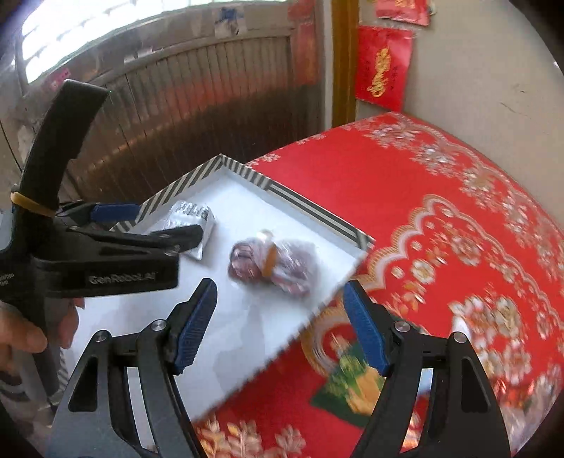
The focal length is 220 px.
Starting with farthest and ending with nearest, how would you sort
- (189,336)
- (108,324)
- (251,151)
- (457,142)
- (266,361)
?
(251,151) → (457,142) → (108,324) → (266,361) → (189,336)

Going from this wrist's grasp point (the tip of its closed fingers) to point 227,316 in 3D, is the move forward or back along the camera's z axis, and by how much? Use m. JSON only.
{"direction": "forward", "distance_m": 0.041}

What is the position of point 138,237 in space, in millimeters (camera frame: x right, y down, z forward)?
(-76, 4, 100)

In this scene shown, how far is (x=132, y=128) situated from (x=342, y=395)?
0.52 meters

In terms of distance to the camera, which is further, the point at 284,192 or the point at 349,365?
the point at 284,192

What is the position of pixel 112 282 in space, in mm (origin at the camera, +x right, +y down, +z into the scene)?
(-76, 23, 75)

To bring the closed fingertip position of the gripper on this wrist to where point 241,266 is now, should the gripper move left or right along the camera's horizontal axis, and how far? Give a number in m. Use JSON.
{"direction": "left", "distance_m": 0.030}

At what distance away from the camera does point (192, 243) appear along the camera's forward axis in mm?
148

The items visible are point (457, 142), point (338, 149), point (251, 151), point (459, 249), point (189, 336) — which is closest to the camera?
point (189, 336)

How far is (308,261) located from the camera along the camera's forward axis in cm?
16.6

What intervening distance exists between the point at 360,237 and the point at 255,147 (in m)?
0.47

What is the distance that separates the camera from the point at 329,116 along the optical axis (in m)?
0.61

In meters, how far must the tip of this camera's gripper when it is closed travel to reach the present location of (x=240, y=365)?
0.07

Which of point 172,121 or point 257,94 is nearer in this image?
point 172,121

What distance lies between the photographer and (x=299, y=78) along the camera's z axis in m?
0.49

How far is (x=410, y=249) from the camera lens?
0.20m

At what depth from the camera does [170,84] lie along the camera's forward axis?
32.3cm

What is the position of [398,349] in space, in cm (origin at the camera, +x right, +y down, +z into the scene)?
(4.3, 4.3, 6.1)

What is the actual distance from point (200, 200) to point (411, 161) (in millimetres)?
332

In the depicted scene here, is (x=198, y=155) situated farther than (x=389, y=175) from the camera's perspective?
Yes

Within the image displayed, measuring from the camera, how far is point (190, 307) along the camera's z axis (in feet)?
0.28

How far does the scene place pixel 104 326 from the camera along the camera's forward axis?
0.16 metres

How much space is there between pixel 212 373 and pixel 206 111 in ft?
1.57

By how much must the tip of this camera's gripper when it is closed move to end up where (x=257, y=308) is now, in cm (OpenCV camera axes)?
(-1.9, 2.8, 4.4)

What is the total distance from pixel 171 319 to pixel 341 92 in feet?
2.28

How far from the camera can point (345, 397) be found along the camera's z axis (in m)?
0.12

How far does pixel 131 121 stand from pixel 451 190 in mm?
585
